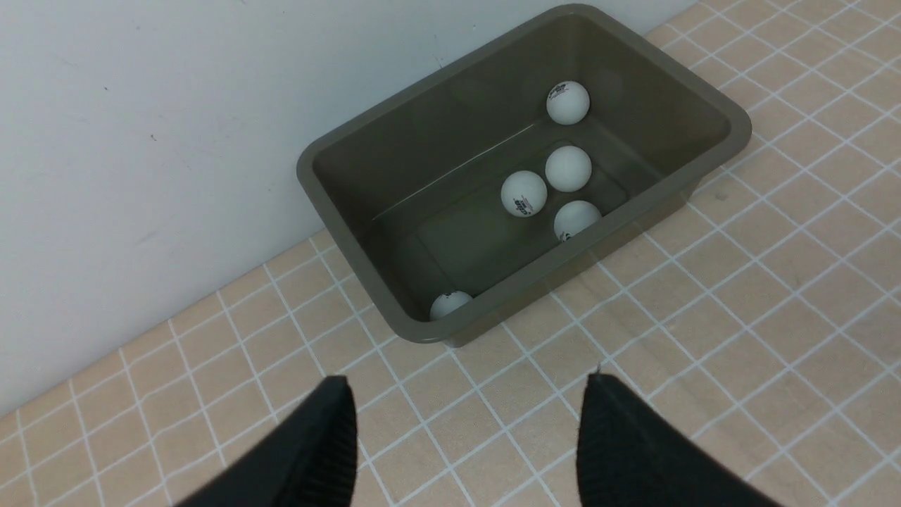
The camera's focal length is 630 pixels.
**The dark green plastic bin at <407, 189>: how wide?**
The real-world width of the dark green plastic bin at <407, 189> is close to 0.215 m.

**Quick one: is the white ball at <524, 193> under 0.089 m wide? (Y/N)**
Y

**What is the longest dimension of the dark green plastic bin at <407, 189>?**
The longest side of the dark green plastic bin at <407, 189> is approximately 0.306 m.

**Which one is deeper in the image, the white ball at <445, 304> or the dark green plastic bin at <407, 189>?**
Comparing the dark green plastic bin at <407, 189> with the white ball at <445, 304>, the object at greater depth is the dark green plastic bin.

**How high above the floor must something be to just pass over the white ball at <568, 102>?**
Measured up from the floor, the highest point of the white ball at <568, 102> is at 0.041 m.

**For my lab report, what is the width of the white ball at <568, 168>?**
The physical width of the white ball at <568, 168> comes out to 0.038 m.

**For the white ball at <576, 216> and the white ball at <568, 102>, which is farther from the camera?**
Of the white ball at <576, 216> and the white ball at <568, 102>, the camera is farther from the white ball at <568, 102>.

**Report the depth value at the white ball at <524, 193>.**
The range from the camera to the white ball at <524, 193> is 0.539 m.

